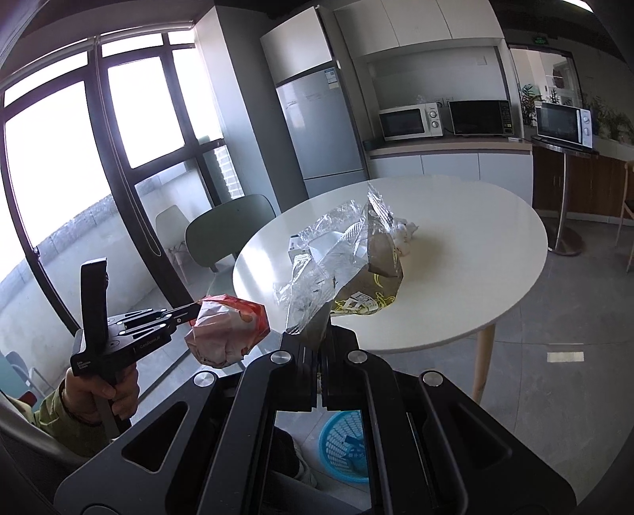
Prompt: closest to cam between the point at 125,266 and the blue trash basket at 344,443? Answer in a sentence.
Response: The blue trash basket at 344,443 is closest.

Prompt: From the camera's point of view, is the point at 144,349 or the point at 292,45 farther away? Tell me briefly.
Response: Farther: the point at 292,45

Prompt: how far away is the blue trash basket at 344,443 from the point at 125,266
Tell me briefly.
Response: Looks like 2.38 metres.

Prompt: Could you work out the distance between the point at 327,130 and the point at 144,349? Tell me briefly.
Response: Roughly 1.65 metres in a straight line.

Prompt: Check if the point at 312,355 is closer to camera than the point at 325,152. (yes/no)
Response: Yes

